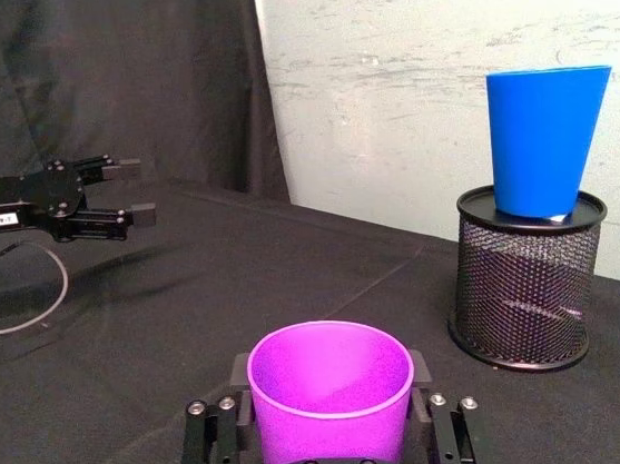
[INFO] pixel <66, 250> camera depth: 53.8 centimeters
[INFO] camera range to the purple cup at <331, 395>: 16.8 centimeters
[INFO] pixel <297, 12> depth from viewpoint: 88.8 centimeters
